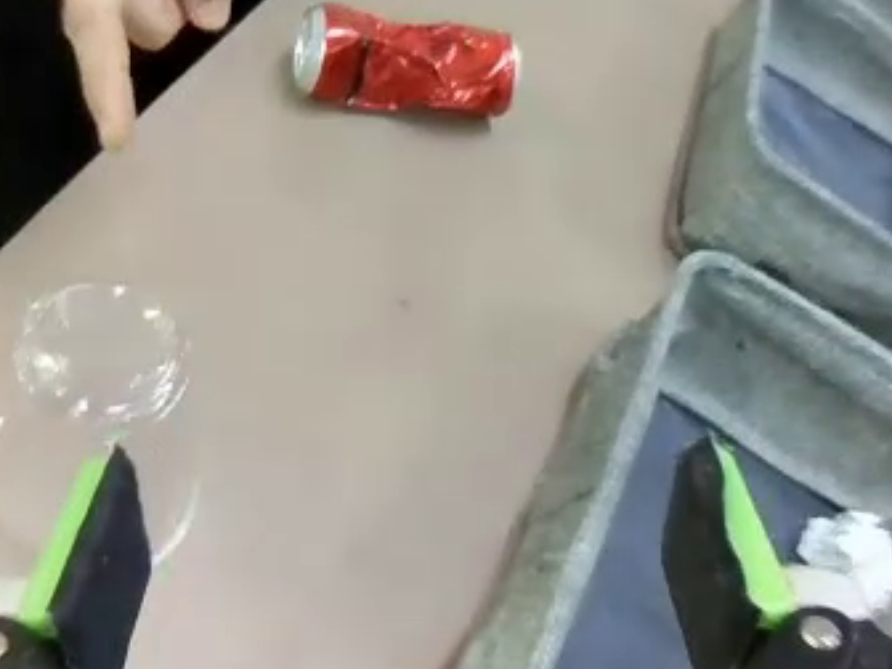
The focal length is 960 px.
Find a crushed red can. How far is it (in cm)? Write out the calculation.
Position in the image: (362, 59)
Opposite edges: (296, 48), (516, 83)
Span in pixels = sqrt((516 - 296)**2 + (83 - 48)**2) = 223 px
True span ~ 12.8 cm
Depth = focal length * true span / span in pixels = 960 * 12.8 / 223 = 55.1 cm
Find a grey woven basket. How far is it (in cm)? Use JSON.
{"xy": [824, 410], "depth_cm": 47.3}
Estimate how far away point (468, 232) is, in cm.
51.9
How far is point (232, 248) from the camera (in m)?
0.471
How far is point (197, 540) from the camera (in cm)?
37.7
